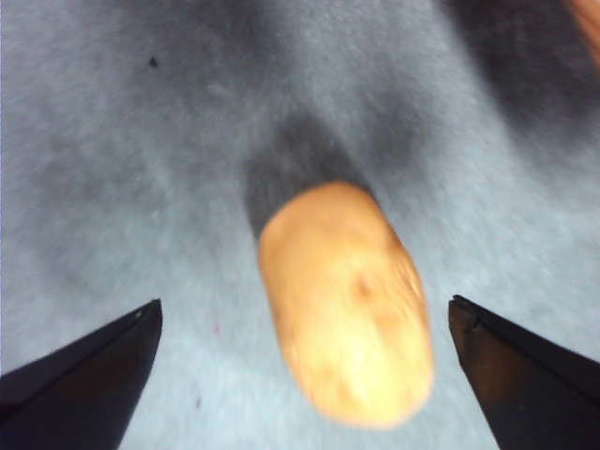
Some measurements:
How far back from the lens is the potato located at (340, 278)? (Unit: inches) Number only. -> 5.4
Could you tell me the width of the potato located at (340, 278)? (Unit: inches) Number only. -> 2.0
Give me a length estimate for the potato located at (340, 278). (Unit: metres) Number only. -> 0.083
